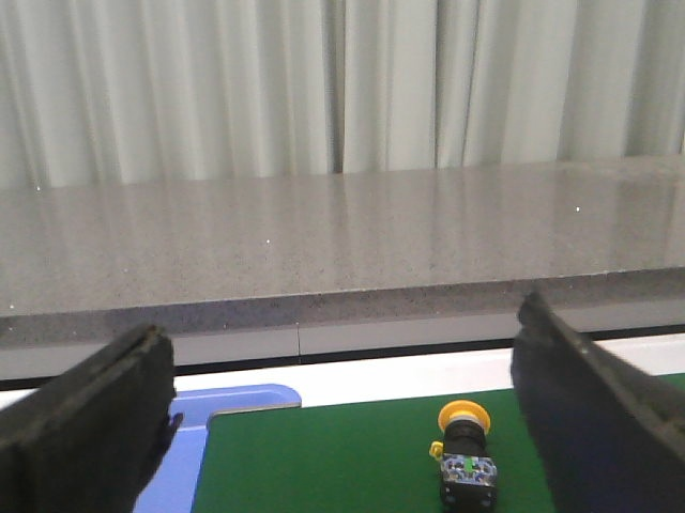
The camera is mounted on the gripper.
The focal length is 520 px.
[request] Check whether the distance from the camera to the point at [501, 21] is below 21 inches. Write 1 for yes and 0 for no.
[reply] 0
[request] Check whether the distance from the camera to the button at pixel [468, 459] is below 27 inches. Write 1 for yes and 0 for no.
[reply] 1
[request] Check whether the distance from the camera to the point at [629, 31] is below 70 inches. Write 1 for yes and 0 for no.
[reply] 1
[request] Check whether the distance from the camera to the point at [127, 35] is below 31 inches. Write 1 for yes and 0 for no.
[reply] 0
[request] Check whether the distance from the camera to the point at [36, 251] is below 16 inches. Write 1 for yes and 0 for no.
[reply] 0
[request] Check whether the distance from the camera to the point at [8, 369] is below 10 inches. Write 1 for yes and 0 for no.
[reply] 0
